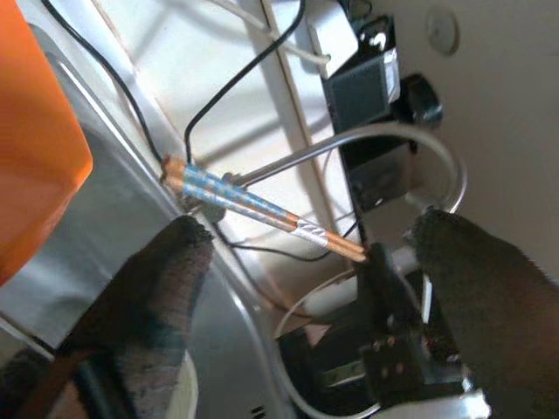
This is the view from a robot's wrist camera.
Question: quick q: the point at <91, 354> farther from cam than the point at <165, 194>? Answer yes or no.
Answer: No.

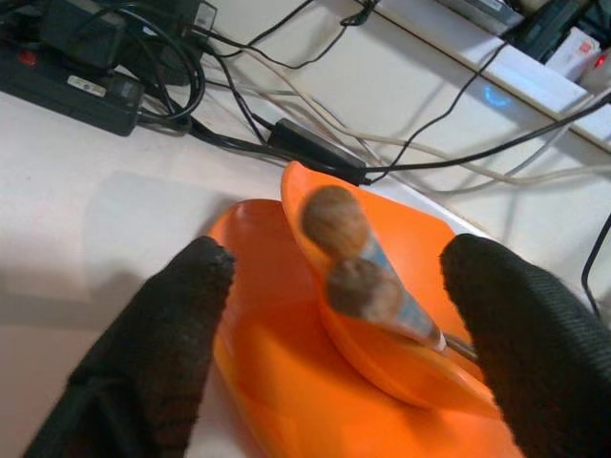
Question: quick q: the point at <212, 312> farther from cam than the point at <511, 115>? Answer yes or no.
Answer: No.

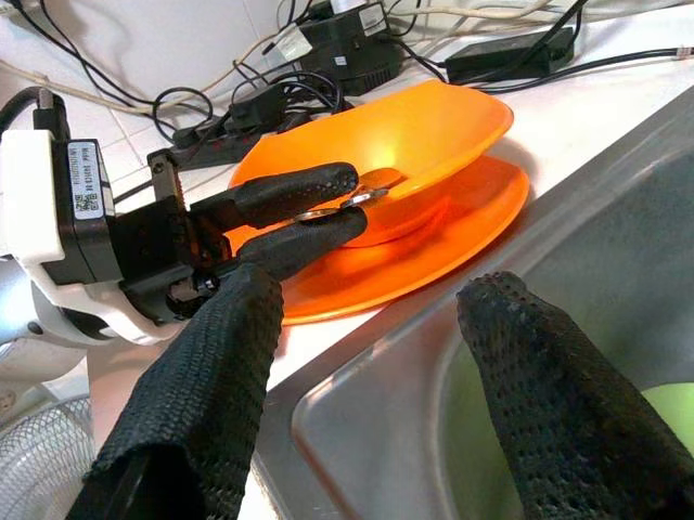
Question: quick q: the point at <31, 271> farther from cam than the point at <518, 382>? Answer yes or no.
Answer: Yes.

